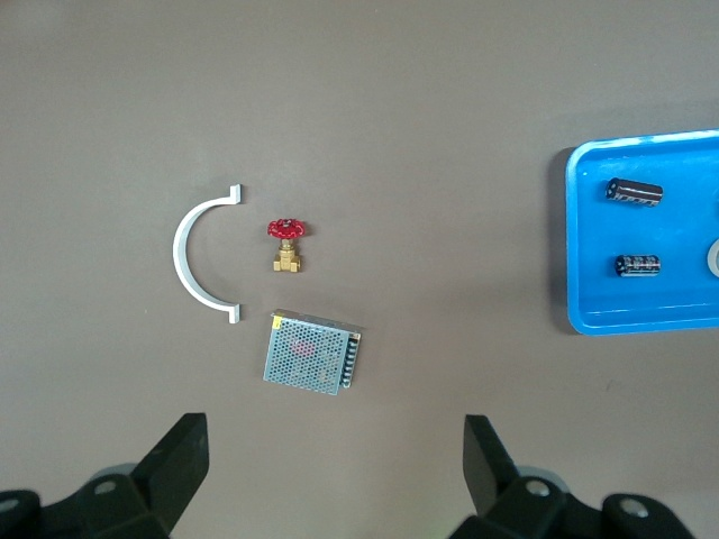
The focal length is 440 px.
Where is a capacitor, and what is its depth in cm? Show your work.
Pixel: (620, 190)
Opposite edges: (607, 187), (661, 197)
Span in pixels = √((661 - 607)² + (197 - 187)²) = 55 px
True span ≈ 6.9 cm
Depth = focal length · true span / span in pixels = 440 · 6.9 / 55 = 55.2 cm
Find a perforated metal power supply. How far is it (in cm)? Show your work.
Pixel: (312, 350)
Opposite edges: (270, 344), (354, 362)
Span in pixels = √((354 - 270)² + (362 - 344)²) = 86 px
True span ≈ 12.5 cm
Depth = focal length · true span / span in pixels = 440 · 12.5 / 86 = 64.0 cm
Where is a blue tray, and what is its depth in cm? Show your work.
Pixel: (677, 230)
Opposite edges: (642, 136), (642, 331)
Span in pixels = 331 - 136 = 195 px
True span ≈ 26.3 cm
Depth = focal length · true span / span in pixels = 440 · 26.3 / 195 = 59.3 cm
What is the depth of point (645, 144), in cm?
56.1
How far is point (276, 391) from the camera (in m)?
0.674
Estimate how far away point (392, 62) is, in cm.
59.0
